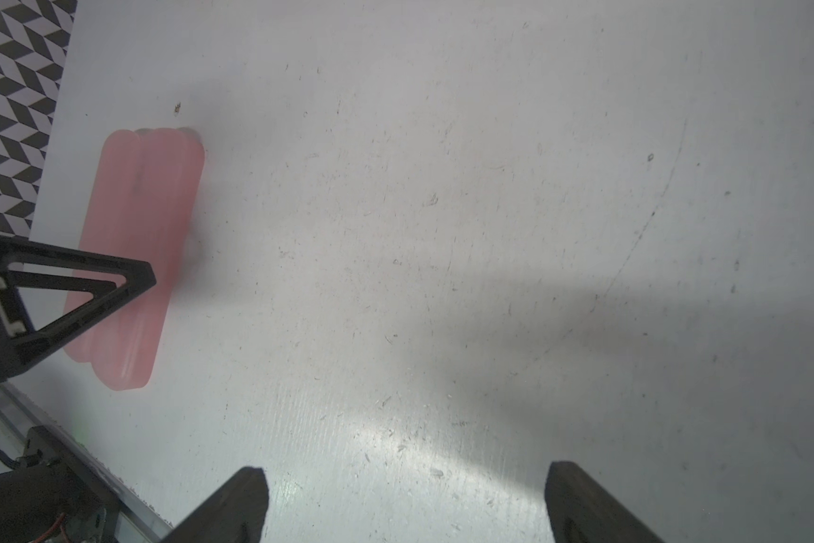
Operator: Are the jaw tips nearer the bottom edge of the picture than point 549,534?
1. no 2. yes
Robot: 1
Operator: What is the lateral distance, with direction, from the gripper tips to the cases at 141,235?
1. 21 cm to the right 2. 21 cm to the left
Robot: 2
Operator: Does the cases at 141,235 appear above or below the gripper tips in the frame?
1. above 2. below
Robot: 1
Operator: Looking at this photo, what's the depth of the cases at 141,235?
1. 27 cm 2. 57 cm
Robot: 1
